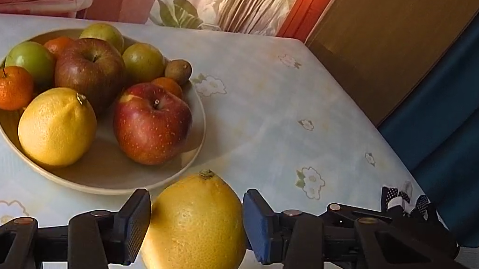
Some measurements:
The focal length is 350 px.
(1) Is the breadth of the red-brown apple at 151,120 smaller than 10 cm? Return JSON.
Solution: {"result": true}
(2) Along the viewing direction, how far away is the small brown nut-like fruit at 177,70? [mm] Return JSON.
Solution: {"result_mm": 336}
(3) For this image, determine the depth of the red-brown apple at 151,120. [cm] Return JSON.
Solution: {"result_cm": 25.5}
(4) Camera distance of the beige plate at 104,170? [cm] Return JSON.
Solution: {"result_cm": 26.8}
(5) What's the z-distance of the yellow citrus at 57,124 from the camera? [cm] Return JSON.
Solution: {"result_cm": 21.6}
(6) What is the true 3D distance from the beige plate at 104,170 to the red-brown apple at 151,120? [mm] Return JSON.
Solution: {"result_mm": 58}
